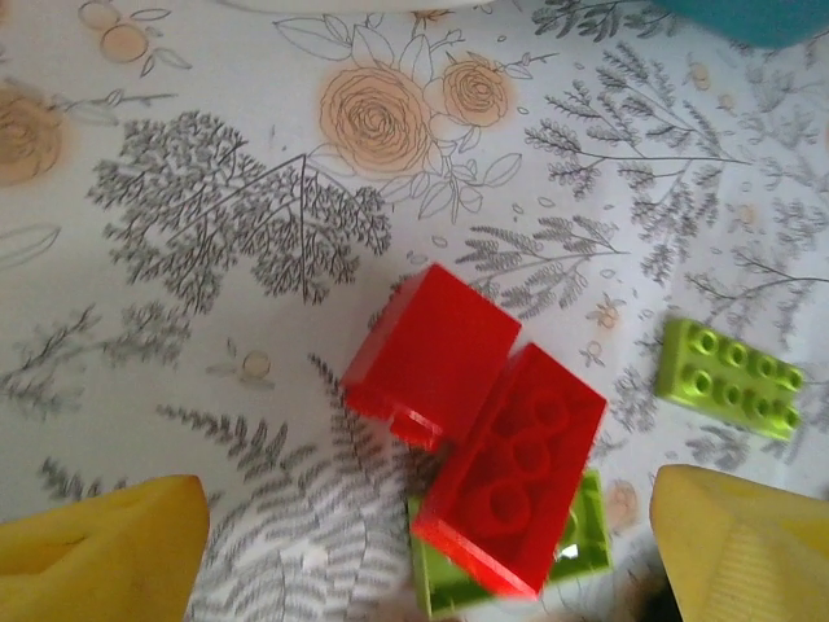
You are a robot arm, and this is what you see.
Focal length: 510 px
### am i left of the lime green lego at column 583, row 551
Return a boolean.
true

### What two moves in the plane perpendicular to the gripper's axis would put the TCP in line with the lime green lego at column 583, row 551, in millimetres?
right by 51, then down by 68

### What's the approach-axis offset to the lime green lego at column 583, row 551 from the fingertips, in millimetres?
42

